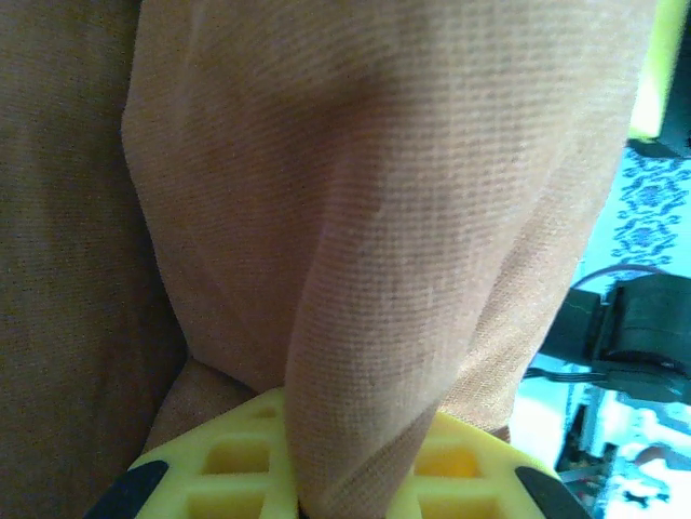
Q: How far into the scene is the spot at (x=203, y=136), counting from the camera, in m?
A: I'd estimate 0.074 m.
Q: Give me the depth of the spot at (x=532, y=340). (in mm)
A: 84 mm from the camera.
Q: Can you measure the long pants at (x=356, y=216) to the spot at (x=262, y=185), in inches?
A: About 0.9 in apart.
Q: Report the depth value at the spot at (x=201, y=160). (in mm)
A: It's about 76 mm away.
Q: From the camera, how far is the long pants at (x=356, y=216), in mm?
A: Roughly 53 mm.
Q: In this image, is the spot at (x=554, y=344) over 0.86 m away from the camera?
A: Nope
